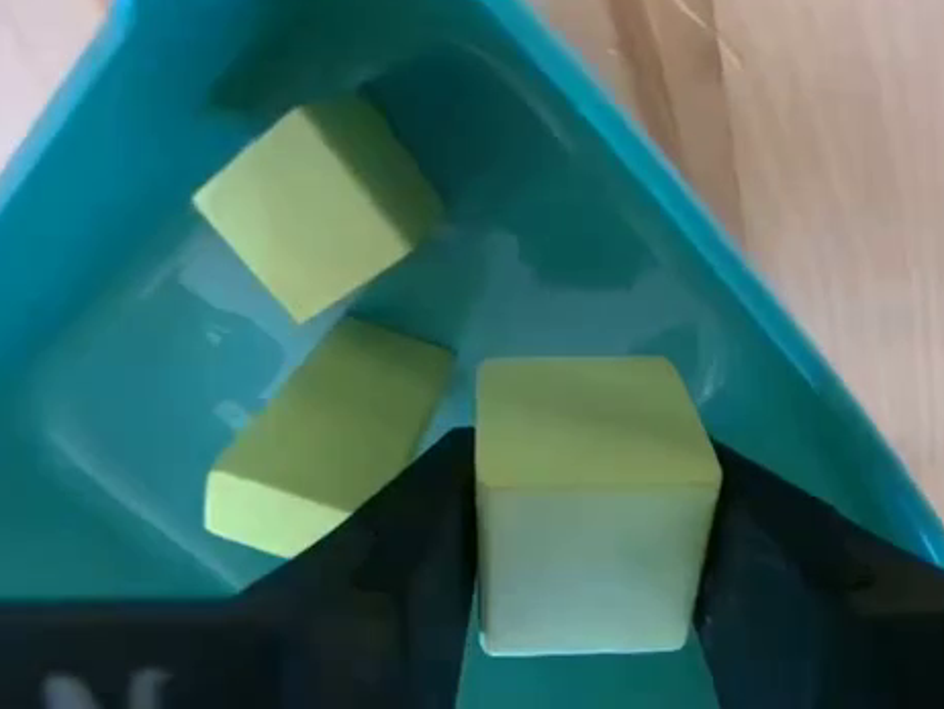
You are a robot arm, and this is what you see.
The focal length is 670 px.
the light green block grasp width = 1.2 inches
the light green block maximum length = 1.6 inches
the light green block observed depth = 3.2 inches
